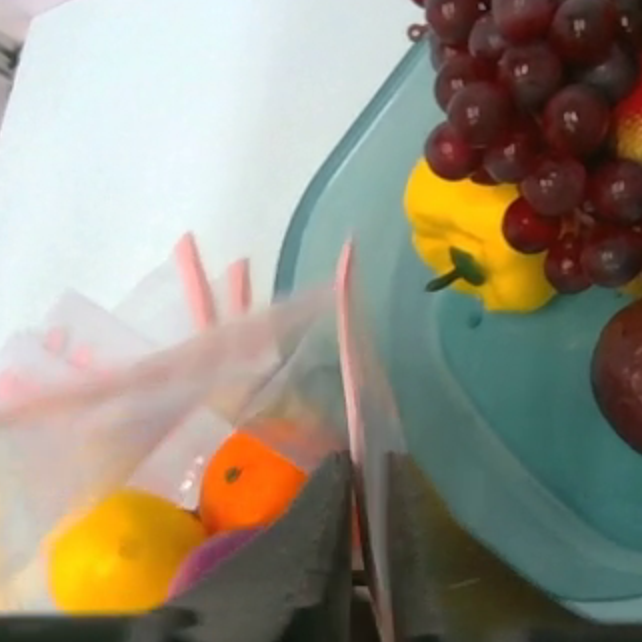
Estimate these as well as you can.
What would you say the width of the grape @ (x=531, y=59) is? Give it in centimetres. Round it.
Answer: 2 cm
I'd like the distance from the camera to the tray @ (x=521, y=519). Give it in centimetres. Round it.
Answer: 32 cm
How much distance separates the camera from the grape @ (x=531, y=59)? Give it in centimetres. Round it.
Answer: 25 cm
